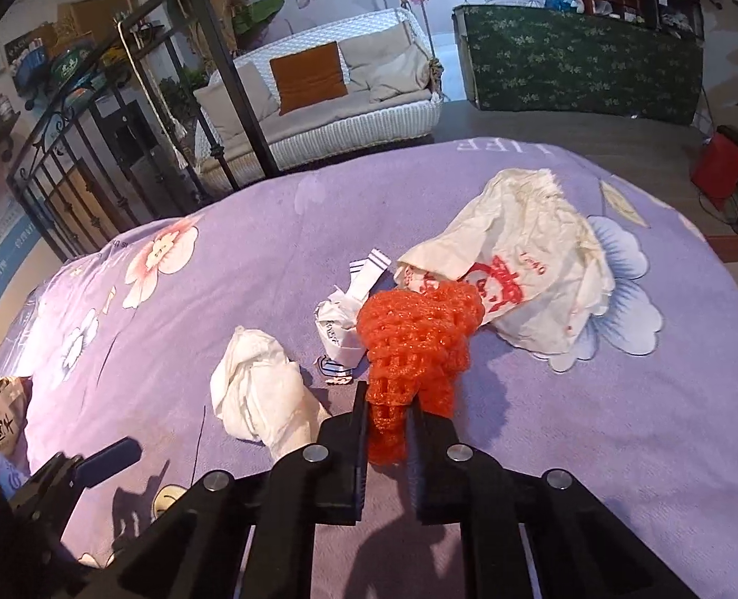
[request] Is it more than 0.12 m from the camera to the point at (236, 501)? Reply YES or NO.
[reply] NO
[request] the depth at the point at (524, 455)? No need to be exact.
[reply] It's 14 cm away.
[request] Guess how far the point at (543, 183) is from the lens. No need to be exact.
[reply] Looks like 20 cm.
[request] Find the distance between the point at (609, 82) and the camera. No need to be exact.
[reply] Estimated at 130 cm.
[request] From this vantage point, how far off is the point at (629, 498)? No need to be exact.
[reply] Its depth is about 10 cm.
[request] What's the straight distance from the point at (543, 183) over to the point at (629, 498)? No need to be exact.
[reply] ~21 cm
